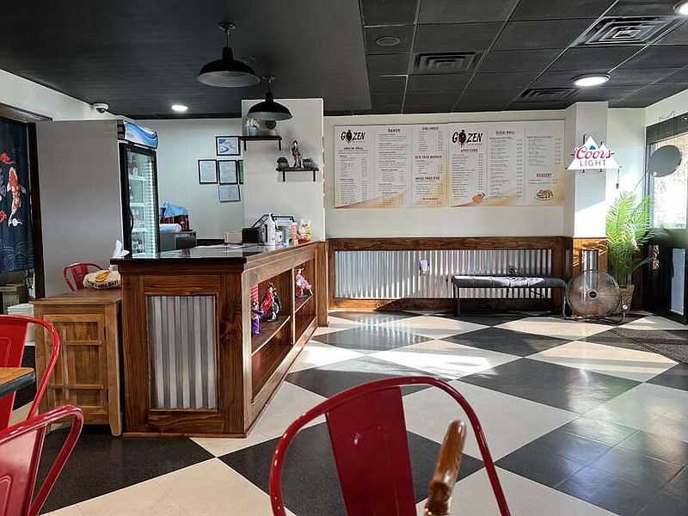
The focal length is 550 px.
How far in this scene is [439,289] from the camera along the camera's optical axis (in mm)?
7168

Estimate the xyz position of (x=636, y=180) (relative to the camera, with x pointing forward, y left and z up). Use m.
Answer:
(6.90, -3.70, 0.98)

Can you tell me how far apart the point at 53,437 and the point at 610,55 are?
5025 millimetres

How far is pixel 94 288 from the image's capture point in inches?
139

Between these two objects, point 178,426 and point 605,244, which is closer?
point 178,426

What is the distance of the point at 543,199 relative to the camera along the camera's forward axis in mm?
6984

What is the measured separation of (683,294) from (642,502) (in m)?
4.68

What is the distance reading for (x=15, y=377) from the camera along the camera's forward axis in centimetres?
150

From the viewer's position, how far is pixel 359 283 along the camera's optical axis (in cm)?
722

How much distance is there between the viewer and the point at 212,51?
14.5ft

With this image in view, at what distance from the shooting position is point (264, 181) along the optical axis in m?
6.05

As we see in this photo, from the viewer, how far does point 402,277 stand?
23.6ft

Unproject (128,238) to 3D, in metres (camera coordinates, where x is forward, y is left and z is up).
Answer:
(5.26, 2.07, 0.19)

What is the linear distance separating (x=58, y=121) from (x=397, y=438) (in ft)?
17.2

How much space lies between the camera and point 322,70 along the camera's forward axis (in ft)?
16.4

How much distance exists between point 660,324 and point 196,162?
241 inches

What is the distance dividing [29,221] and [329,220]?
344 centimetres

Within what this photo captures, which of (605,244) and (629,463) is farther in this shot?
(605,244)

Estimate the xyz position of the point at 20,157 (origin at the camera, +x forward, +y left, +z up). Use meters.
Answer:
(5.11, 3.03, 0.94)

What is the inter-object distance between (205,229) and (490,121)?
162 inches

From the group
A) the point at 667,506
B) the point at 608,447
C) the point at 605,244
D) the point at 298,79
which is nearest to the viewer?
the point at 667,506

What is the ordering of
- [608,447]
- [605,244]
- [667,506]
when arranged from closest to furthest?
[667,506] < [608,447] < [605,244]

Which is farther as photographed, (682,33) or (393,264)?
(393,264)
